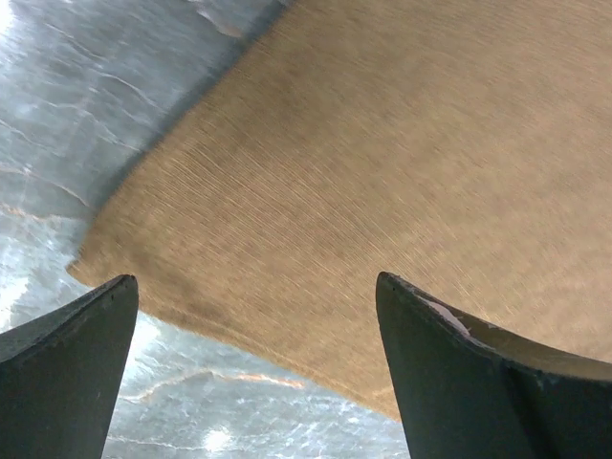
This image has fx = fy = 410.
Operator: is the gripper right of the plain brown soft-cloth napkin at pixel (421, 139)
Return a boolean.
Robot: False
